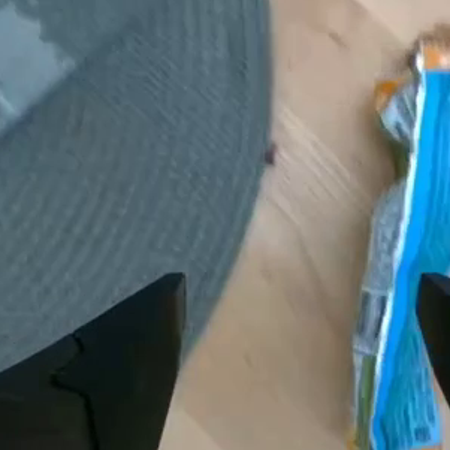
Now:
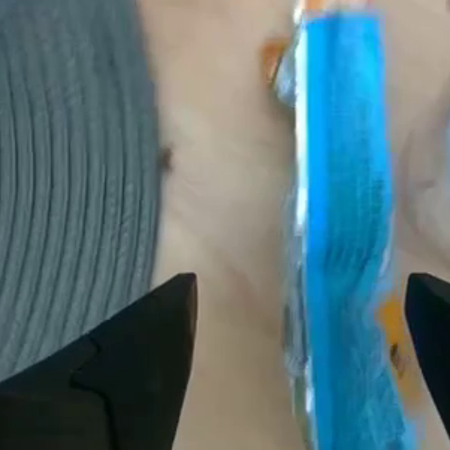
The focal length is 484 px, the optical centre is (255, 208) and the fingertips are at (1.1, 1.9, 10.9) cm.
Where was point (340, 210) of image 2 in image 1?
[431, 230]
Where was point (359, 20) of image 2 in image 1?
out of view
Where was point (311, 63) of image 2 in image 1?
[428, 108]
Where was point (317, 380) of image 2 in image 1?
[385, 360]
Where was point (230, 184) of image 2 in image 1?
[322, 186]
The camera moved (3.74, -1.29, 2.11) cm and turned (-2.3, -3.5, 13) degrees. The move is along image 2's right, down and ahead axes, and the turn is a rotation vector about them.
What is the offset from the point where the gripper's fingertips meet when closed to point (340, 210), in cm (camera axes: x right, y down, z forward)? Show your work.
Same point in image 1: (431, 230)
Lens distortion: small
Without the rotation = (431, 230) rotated by (2.3, 3.5, -13) degrees = (463, 166)
Parallax in x = 463 − 340 = 123 px
Pixels from centre = 463 − 255 = 208 px
Depth = (focal length × move right − pixels from centre × move ahead) / parallax = (484 × 3.74 − 208 × 2.11) / 123 = (1810.16 − 438.88) / 123 = 1371.28 / 123 = 11.1 cm
Right of the camera = (x − centre x) × depth / focal length = (340 − 255) × 11.1 / 484 = 1.9 cm
Down from the camera = (y − centre y) × depth / focal length = (210 − 208) × 11.1 / 484 = 0.0 cm
From the fingertips = (right, down, depth) − fingertips = (1.9, 0.0, 11.1) − (1.1, 1.9, 10.9) = (0.8, -1.9, 0.2) cm
Is that point where the fingertips would close? maybe
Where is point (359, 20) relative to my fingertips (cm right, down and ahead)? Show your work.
Same point in image 1: out of view, so can't triangulate
Depth ≈ 12.2 cm
Right of the camera = (x − centre x) × depth / focal length = (359 − 255) × 12.2 / 484 = 2.6 cm
Down from the camera = (y − centre y) × depth / focal length = (20 − 208) × 12.2 / 484 = -4.7 cm
From the fingertips = (right, down, depth) − fingertips = (2.6, -4.7, 12.2) − (1.1, 1.9, 10.9) = (1.5, -6.6, 1.3) cm
Is that point where the fingertips would close? no
